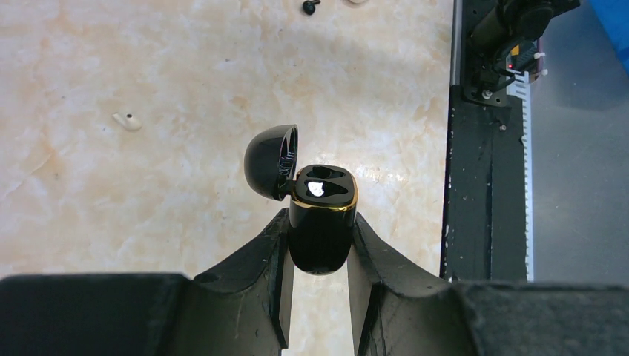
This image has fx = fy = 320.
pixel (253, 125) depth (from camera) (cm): 38.2
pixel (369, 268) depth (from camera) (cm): 8.3
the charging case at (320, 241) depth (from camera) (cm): 10.2
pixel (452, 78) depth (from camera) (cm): 46.1
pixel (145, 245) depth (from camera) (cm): 32.9
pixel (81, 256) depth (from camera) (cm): 31.4
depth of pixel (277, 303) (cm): 8.6
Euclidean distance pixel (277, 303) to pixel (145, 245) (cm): 29.8
